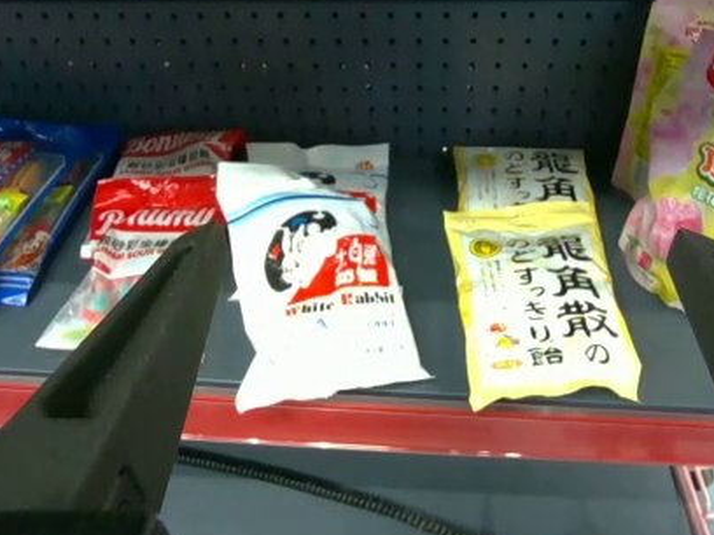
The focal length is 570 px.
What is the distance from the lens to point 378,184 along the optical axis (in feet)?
1.506

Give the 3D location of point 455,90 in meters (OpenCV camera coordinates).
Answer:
(0.080, -0.142, 0.455)

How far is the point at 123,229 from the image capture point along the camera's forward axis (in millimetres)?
426

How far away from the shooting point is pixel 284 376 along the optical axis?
33.9 cm

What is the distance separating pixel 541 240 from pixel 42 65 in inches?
16.52

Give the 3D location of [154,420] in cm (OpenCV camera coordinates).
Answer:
(-3.1, 2.4, 9.3)

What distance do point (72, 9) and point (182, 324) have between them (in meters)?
0.437

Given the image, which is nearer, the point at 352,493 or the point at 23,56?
the point at 23,56

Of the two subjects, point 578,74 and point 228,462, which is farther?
point 228,462

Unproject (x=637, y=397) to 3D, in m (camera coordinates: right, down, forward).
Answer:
(0.173, 0.080, 0.339)

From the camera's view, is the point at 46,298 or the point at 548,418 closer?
the point at 548,418

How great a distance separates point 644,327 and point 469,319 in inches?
4.75

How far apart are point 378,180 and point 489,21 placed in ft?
0.472

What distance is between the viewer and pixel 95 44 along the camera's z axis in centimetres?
46.8

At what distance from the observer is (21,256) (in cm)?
44.0

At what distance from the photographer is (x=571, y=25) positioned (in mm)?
404

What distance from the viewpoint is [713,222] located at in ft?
1.095

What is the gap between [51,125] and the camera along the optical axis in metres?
0.508

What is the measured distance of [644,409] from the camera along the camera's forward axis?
13.14 inches

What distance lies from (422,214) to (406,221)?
0.015 m

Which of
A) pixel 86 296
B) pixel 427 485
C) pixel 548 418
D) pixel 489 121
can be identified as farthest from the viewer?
pixel 427 485

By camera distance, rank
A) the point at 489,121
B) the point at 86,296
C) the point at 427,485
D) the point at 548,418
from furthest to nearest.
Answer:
the point at 427,485 → the point at 489,121 → the point at 86,296 → the point at 548,418

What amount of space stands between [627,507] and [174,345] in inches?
25.18
